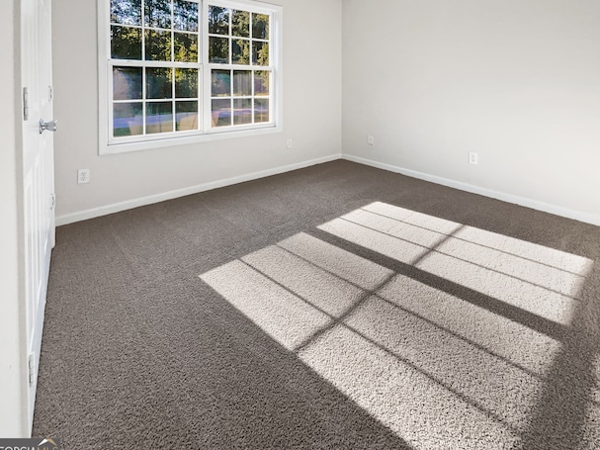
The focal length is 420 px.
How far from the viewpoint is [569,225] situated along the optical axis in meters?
3.89

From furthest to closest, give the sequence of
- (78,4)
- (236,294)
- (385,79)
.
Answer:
(385,79)
(78,4)
(236,294)

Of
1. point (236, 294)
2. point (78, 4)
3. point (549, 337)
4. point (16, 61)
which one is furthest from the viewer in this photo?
point (78, 4)

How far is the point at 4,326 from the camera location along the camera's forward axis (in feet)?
3.61

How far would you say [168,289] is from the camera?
265 centimetres

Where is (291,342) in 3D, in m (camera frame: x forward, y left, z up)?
(2.12, 0.04, -0.59)

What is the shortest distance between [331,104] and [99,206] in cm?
356

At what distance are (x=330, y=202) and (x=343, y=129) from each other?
225 cm

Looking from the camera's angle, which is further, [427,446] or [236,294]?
[236,294]

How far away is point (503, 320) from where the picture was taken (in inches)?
92.1

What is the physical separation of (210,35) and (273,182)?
1776mm

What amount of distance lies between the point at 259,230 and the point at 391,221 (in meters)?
1.25

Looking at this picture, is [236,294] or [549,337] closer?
[549,337]

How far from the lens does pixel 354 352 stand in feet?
6.74

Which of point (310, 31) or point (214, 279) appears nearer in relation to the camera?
point (214, 279)

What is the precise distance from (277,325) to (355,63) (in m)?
4.73

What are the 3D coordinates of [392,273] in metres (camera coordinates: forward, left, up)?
(2.92, -0.64, -0.34)

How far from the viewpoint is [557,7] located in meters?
3.84

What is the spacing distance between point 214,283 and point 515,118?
11.5 feet

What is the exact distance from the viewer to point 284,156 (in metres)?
5.68

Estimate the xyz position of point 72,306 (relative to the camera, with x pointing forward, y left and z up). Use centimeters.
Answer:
(243, 130, -46)

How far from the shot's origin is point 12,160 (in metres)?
1.18

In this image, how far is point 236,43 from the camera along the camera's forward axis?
4.91 metres
